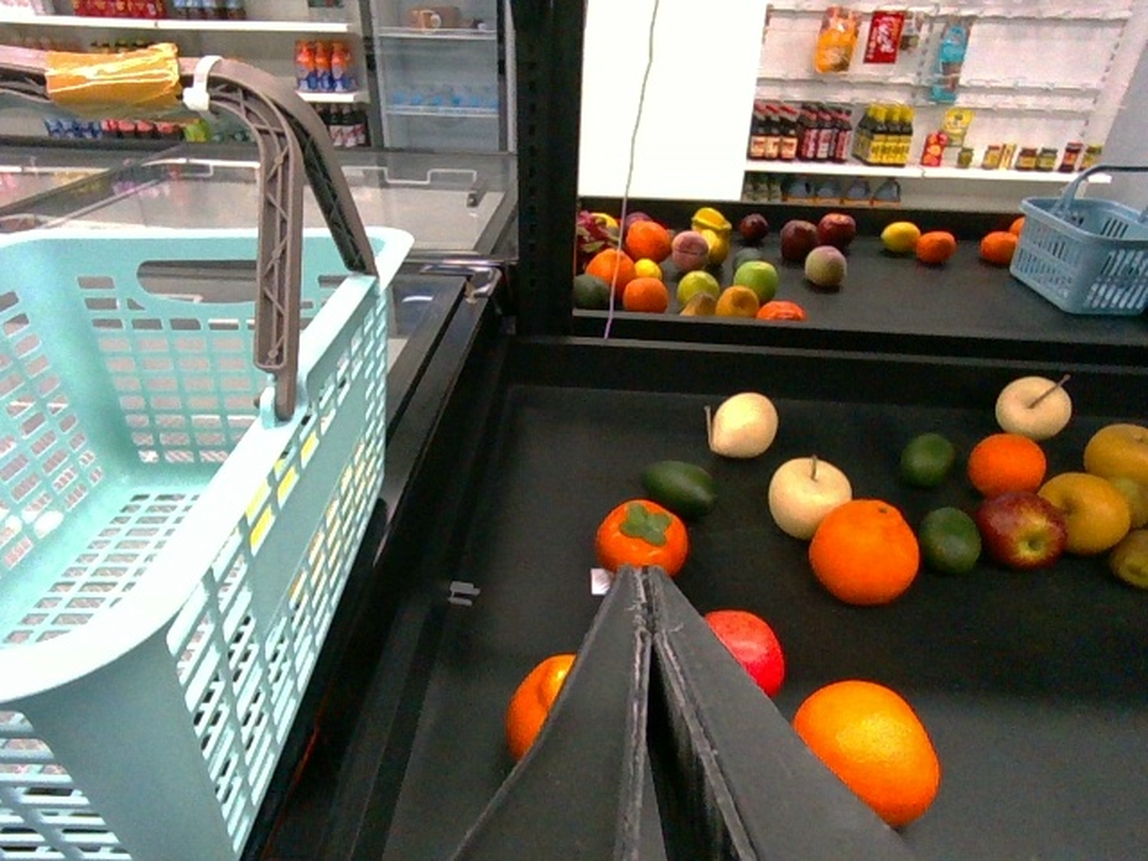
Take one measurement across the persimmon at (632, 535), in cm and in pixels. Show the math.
Physical size ≈ 8.8 cm
Edge pixels: (596, 532), (689, 540)
Size in pixels = √((689 - 596)² + (540 - 532)²) = 93 px
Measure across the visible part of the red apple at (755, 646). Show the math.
Physical size ≈ 6.8 cm
Edge pixels: (726, 611), (785, 681)
Size in pixels = √((785 - 726)² + (681 - 611)²) = 92 px
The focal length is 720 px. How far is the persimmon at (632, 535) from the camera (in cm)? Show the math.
Depth = focal length × physical size / size in pixels = 720 × 8.8 / 93 = 68.1 cm
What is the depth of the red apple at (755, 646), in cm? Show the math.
Depth = focal length × physical size / size in pixels = 720 × 6.8 / 92 = 53.2 cm
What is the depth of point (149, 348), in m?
0.501
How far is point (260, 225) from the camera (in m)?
0.258
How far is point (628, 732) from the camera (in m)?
0.068
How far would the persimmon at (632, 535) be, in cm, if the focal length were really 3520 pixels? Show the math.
Depth = focal length × physical size / size in pixels = 3520 × 8.8 / 93 = 333.1 cm
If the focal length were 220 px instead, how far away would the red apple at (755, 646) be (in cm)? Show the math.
Depth = focal length × physical size / size in pixels = 220 × 6.8 / 92 = 16.3 cm
